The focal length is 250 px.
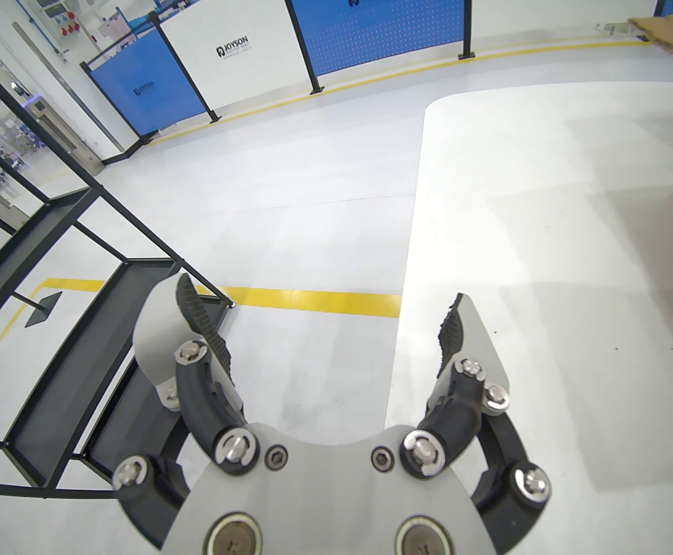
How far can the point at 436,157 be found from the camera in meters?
0.36

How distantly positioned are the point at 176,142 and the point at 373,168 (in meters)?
2.65

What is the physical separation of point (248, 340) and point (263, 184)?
112.2 centimetres

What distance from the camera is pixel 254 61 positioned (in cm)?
237.6

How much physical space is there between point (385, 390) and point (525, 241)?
0.67m

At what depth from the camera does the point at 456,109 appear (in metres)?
0.41

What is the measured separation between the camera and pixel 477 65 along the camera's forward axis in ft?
6.13

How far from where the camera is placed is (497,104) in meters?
0.39

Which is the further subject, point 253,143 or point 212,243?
point 253,143

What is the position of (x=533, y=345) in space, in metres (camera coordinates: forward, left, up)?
(0.204, -0.174, -0.053)

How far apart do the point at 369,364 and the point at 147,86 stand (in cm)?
391.1

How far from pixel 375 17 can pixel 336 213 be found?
6.432ft

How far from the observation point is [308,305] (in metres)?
1.06

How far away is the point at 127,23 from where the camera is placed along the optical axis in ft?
12.45

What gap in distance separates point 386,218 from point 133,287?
1.10m

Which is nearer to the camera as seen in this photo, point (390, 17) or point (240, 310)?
point (240, 310)

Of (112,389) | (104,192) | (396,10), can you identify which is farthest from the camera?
(396,10)

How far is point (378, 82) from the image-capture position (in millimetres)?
2184

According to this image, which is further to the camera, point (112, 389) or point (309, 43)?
point (309, 43)

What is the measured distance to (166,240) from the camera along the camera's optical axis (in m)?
1.67

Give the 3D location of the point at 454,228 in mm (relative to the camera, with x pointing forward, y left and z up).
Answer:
(292, -150, 63)

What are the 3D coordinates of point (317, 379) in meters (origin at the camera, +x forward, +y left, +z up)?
(0.880, 0.028, -0.339)

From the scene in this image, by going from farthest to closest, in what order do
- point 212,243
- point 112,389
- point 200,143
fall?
1. point 200,143
2. point 212,243
3. point 112,389
